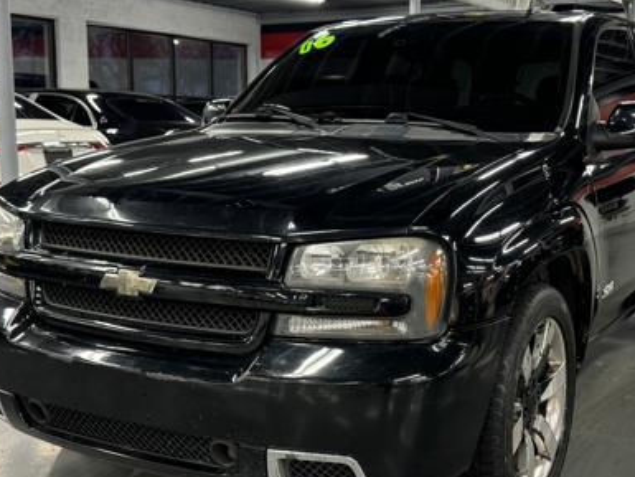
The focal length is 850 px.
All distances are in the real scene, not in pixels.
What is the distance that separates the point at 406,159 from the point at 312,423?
0.83 metres

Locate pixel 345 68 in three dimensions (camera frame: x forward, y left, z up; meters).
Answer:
(3.17, -0.11, 0.62)

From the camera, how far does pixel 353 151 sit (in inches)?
95.8

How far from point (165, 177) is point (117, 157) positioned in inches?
15.3

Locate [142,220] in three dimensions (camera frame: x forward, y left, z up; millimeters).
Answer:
(2072, 416, 42)

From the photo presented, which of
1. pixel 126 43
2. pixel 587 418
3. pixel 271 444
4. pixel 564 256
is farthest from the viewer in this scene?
pixel 126 43

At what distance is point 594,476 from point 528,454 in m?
0.52

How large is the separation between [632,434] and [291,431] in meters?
1.78

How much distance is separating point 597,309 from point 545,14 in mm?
1122

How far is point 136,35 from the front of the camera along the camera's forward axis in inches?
670

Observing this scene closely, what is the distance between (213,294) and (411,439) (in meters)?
0.55

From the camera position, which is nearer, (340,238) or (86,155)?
(340,238)

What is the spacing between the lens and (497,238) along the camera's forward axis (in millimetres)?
2035

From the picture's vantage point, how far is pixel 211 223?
1.98 m

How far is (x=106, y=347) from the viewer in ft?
6.83

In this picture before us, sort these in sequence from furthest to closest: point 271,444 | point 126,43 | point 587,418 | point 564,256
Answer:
point 126,43
point 587,418
point 564,256
point 271,444

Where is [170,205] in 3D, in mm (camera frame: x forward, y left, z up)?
(2061, 347, 77)

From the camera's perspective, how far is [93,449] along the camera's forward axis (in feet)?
7.06

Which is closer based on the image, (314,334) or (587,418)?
(314,334)

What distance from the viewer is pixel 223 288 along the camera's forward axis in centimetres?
194

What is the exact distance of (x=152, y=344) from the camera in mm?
2039

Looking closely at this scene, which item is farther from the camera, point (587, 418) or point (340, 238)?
point (587, 418)

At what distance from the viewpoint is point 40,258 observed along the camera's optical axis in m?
2.23
